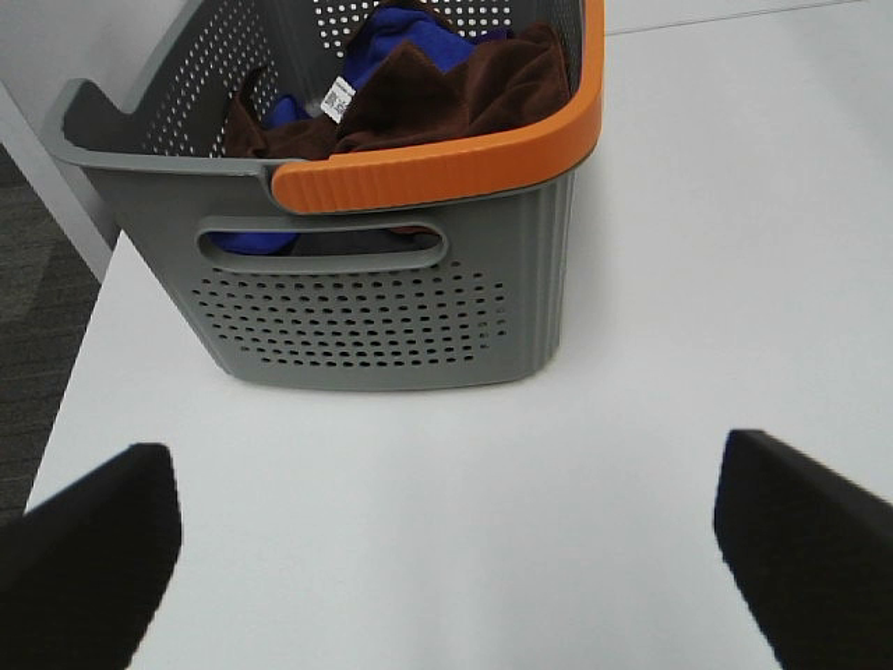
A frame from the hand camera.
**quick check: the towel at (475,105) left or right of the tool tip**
For alignment with the towel at (475,105), the direction of travel is right.

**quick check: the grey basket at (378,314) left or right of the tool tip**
For alignment with the grey basket at (378,314), the direction of travel is left.

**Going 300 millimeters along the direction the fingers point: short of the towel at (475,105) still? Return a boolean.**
True

